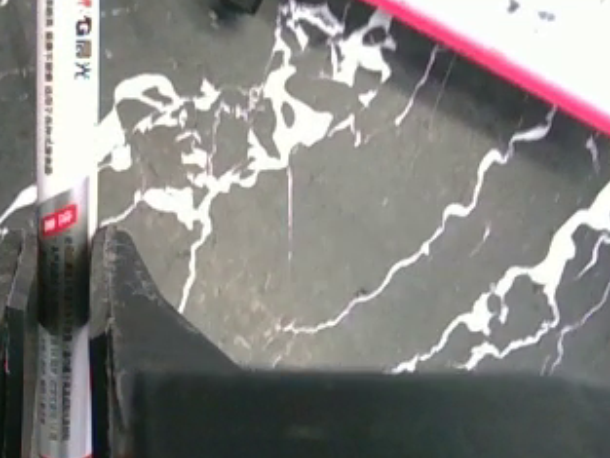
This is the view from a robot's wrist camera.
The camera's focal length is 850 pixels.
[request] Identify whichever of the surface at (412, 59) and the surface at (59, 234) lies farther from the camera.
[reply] The surface at (412, 59)
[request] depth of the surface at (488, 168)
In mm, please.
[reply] 312 millimetres
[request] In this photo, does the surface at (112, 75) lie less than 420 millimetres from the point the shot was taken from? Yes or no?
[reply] Yes
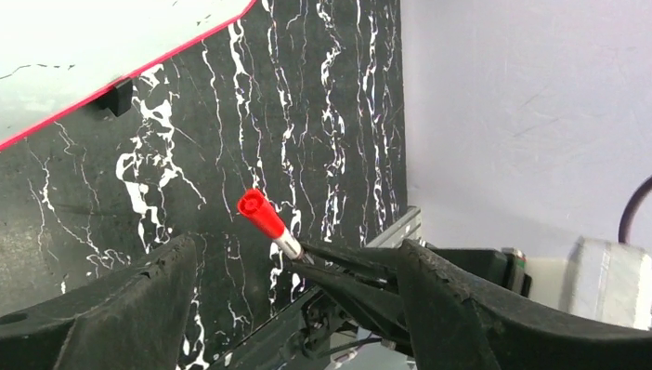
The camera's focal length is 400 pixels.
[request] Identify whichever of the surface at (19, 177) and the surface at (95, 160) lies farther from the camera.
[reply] The surface at (95, 160)
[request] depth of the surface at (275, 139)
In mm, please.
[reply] 435 millimetres
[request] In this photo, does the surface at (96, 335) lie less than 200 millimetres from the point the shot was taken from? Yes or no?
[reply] Yes
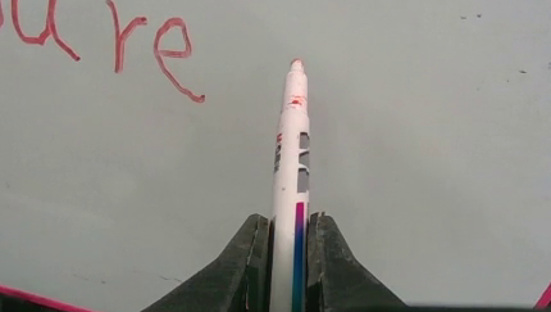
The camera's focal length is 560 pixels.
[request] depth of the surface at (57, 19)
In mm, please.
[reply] 265 millimetres
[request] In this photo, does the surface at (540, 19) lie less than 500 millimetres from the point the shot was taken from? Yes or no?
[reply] Yes
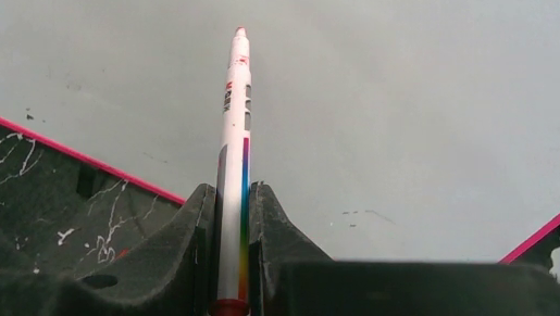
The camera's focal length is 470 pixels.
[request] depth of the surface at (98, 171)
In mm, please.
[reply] 390 millimetres
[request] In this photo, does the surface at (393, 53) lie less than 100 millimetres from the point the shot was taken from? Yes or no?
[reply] No
